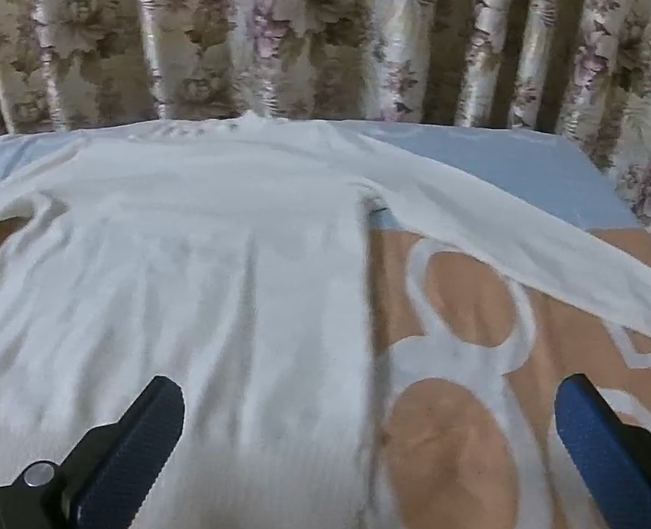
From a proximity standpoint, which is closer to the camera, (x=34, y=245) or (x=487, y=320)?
(x=487, y=320)

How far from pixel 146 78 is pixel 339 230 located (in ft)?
2.183

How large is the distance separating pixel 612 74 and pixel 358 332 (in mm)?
664

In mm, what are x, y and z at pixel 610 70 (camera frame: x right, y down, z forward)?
(466, -322, 592)

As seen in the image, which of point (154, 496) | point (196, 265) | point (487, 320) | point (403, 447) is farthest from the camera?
point (196, 265)

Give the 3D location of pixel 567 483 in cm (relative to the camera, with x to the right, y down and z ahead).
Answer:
(14.4, 13.5, 22.4)

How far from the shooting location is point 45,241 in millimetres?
398

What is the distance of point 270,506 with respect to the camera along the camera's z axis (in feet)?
0.734

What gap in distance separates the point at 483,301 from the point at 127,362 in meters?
0.273

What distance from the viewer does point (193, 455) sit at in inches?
9.67

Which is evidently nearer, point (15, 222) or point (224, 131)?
point (15, 222)

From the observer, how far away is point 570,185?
0.476m

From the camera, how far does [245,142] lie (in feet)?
1.728

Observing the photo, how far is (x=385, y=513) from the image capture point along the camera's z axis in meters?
0.223

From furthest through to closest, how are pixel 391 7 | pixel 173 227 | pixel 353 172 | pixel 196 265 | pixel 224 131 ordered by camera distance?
pixel 391 7 → pixel 224 131 → pixel 353 172 → pixel 173 227 → pixel 196 265

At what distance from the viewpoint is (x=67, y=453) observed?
0.241 m

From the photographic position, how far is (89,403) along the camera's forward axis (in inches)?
10.54

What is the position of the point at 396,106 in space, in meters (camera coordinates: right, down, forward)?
(0.115, -0.260, 0.708)

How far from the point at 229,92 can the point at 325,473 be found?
2.522ft

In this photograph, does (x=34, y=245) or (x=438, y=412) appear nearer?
(x=438, y=412)

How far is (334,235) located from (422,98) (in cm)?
42.8

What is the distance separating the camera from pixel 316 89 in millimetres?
758

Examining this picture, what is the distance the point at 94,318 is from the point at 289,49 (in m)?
0.521
